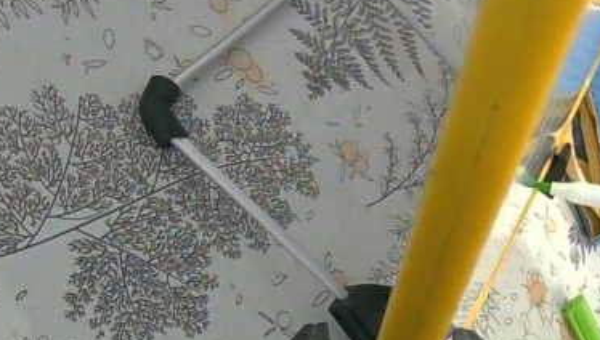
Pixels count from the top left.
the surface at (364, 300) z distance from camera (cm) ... 27.3
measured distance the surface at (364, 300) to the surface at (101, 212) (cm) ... 10.6
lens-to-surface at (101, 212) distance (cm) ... 22.7
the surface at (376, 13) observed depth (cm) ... 35.1
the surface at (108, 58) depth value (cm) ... 24.9
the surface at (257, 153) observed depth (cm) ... 27.2
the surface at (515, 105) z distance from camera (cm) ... 6.1
